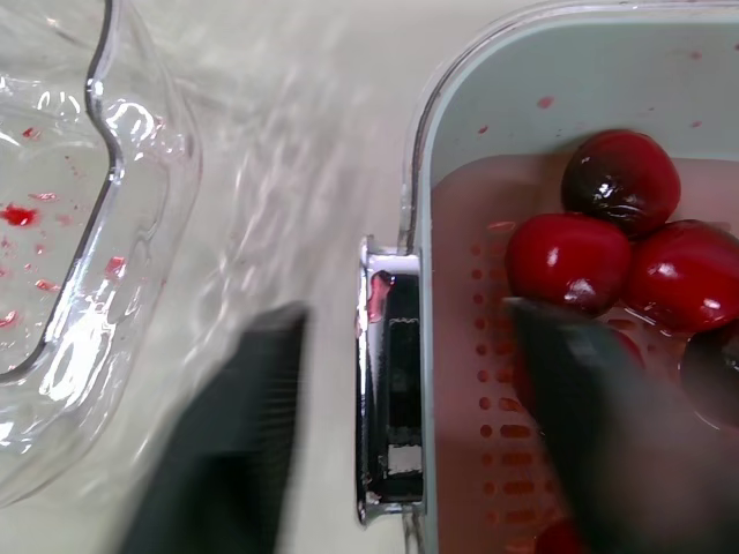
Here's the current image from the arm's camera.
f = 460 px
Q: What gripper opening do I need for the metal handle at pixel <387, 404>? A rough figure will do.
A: 1 centimeter
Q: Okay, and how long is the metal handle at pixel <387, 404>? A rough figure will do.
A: 5 centimeters
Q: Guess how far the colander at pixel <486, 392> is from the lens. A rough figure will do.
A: 12 centimeters
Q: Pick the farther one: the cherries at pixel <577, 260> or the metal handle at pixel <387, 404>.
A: the cherries
